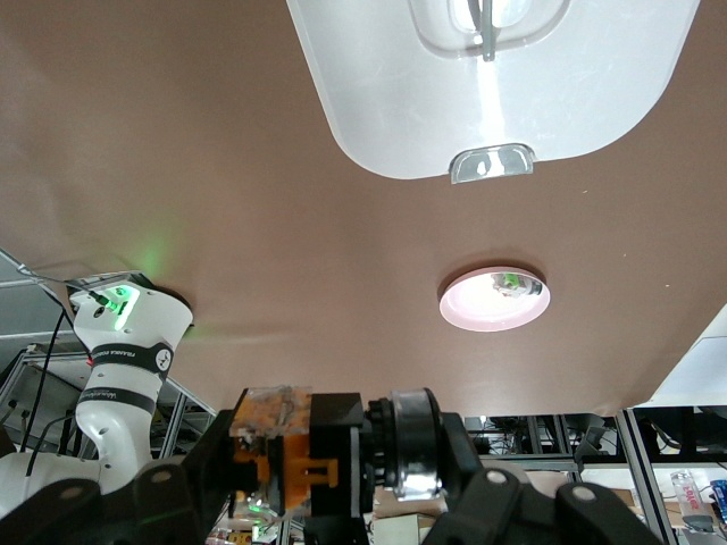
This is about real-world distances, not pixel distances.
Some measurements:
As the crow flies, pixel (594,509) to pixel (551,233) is 589 millimetres.
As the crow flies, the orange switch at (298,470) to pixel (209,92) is 456 millimetres.
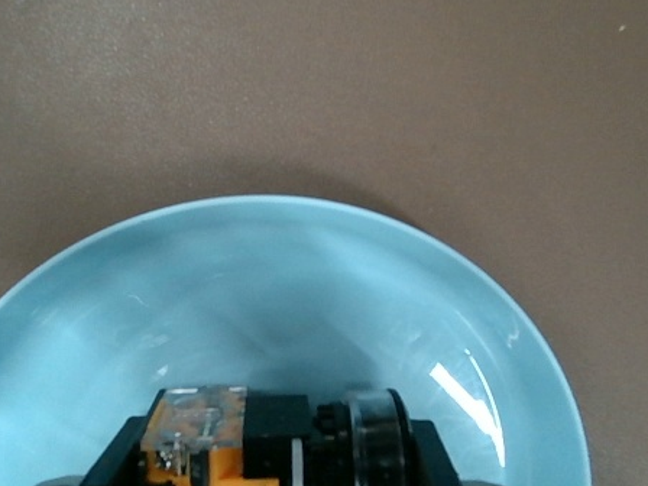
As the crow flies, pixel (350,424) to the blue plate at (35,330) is 86 millimetres.
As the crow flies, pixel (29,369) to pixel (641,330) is 184 millimetres.
